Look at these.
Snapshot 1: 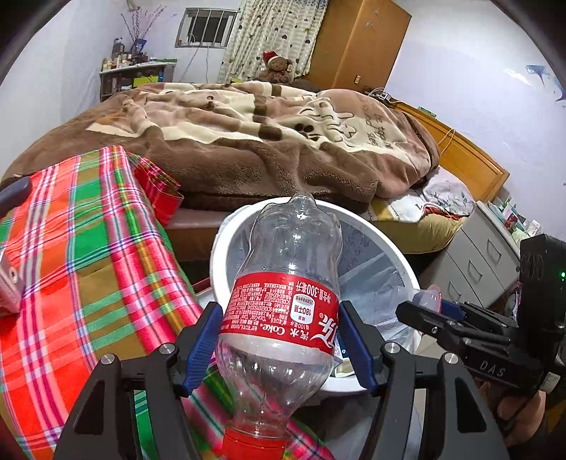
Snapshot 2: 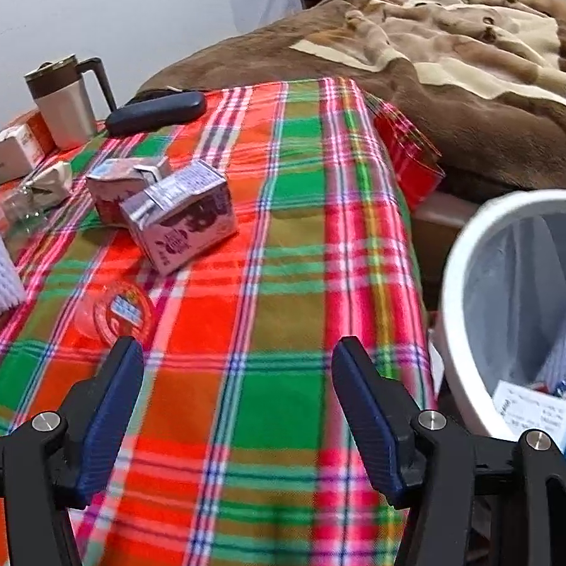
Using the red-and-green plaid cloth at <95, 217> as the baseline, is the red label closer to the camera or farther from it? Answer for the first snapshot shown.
closer
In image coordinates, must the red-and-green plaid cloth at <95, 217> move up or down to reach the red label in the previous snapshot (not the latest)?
down
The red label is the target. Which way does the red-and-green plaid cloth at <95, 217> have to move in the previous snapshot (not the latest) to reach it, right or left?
right
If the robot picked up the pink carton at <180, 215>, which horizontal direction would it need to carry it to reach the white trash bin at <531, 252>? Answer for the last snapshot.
right
